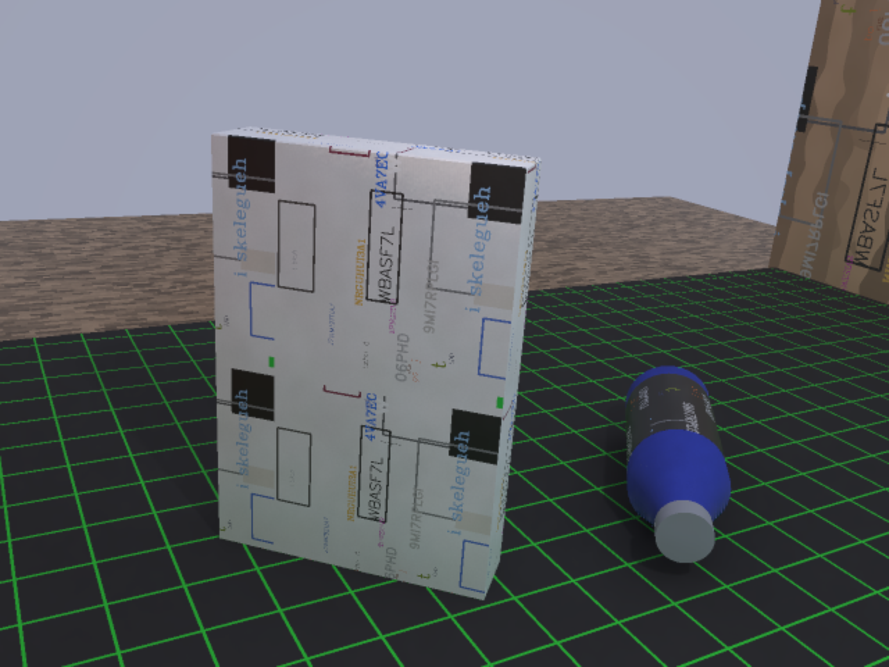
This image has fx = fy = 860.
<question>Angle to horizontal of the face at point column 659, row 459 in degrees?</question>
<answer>42</answer>
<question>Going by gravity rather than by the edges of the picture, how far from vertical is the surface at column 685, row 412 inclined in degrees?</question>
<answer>85</answer>
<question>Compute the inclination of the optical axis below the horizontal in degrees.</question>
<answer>19</answer>
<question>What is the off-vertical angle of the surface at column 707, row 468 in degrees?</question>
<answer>51</answer>
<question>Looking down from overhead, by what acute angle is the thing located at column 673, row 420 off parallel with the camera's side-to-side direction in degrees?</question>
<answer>79</answer>
